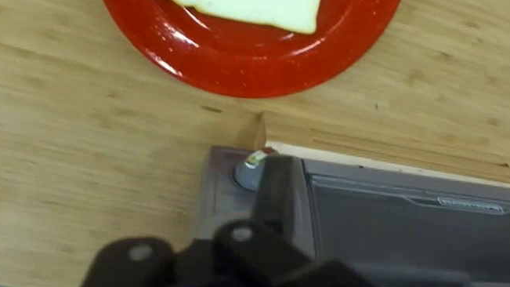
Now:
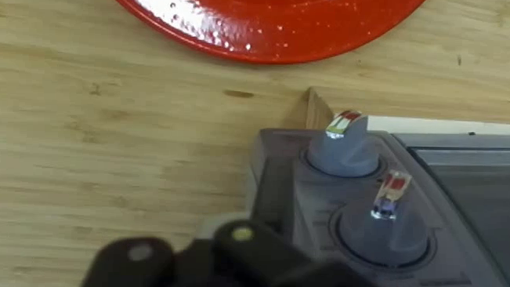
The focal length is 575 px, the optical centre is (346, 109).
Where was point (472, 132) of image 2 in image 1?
[361, 166]
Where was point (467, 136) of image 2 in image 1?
[356, 168]
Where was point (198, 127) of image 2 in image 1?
[180, 127]
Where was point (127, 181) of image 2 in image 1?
[127, 156]
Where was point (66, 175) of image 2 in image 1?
[86, 146]
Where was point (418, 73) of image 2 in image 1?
[344, 111]
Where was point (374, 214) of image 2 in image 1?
hidden
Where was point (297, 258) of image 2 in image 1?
on the gripper
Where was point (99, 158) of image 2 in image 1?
[110, 139]
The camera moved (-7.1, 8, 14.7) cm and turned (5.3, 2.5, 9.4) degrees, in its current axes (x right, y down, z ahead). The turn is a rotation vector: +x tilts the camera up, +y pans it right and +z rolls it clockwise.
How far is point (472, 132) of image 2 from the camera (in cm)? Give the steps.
In image 1: (361, 166)
Lens distortion: small
Without the rotation = (361, 166) rotated by (-5.3, -2.5, -9.4) degrees = (350, 219)
Shift in x = 350 − 472 = -122 px
Pixels from centre = 350 − 346 = 4 px
Depth = (focal length × move right − pixels from centre × move ahead) ÷ shift = (575 × (-7.1) − 4 × 14.7) ÷ (-122) = (-4082.5 − 58.8) ÷ (-122) = -4141.3 ÷ (-122) = 33.9 cm
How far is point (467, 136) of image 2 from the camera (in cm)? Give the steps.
In image 1: (356, 168)
Lens distortion: small
Without the rotation = (356, 168) rotated by (-5.3, -2.5, -9.4) degrees = (345, 222)
Shift in x = 345 − 467 = -122 px
Pixels from centre = 345 − 346 = -1 px
Depth = (focal length × move right − pixels from centre × move ahead) ÷ shift = (575 × (-7.1) − (-1) × 14.7) ÷ (-122) = (-4082.5 − (-14.7)) ÷ (-122) = -4067.8 ÷ (-122) = 33.3 cm
